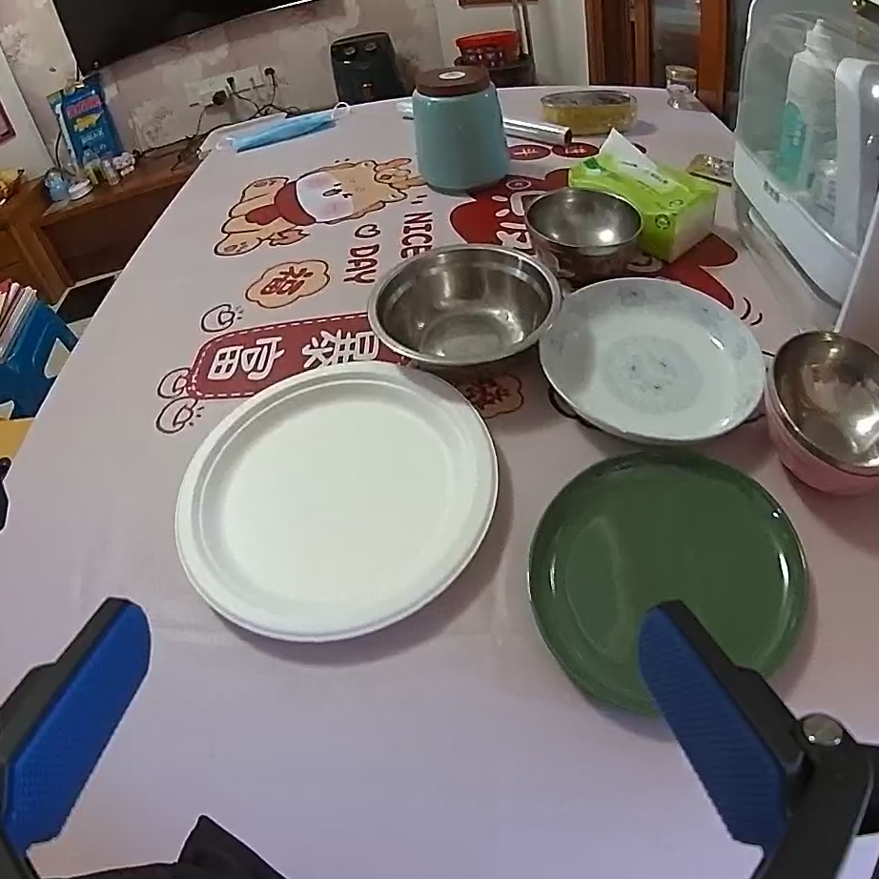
Width of the white plate at column 341, row 498 please.
a) 22.6 cm
b) 13.8 cm
a
What is the Euclidean distance between the white plate at column 341, row 498 and the white appliance at column 870, row 243?
a) 65.9 cm
b) 42.3 cm
b
Okay, the green plate at column 648, row 527 versus the white plate at column 341, row 498: which one's closer to the camera?
a) the white plate
b) the green plate
b
Compare the white appliance with the steel bowl at column 458, row 308: which one is closer to the camera?
a) the white appliance
b) the steel bowl
a
